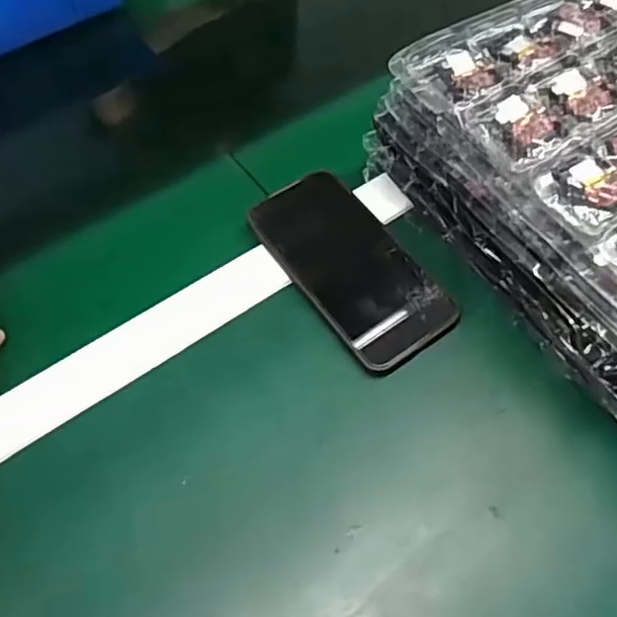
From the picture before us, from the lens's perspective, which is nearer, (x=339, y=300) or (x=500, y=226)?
(x=500, y=226)

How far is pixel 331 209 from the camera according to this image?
473mm

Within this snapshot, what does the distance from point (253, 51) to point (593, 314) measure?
3.958ft

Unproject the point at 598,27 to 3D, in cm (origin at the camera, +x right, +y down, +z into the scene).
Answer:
(20.4, -19.7, 42.0)

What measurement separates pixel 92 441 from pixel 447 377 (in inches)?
8.72

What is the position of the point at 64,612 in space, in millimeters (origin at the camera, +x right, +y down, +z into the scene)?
(-127, 160, 362)

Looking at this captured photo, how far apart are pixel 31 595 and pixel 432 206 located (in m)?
0.332

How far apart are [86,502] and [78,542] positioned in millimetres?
21

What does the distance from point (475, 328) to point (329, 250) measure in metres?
0.116

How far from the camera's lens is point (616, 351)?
34.5cm

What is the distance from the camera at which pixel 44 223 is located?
47.87 inches

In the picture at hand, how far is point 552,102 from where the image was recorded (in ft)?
1.259

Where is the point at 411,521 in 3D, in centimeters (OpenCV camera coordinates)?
(6.2, 12.2, 37.7)

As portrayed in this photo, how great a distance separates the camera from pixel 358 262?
0.453 m

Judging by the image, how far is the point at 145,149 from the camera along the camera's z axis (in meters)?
1.324

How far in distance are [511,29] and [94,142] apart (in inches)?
39.49

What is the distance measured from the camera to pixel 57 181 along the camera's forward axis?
3.974ft

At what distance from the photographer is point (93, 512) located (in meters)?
0.383

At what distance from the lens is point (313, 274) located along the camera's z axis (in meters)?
0.448
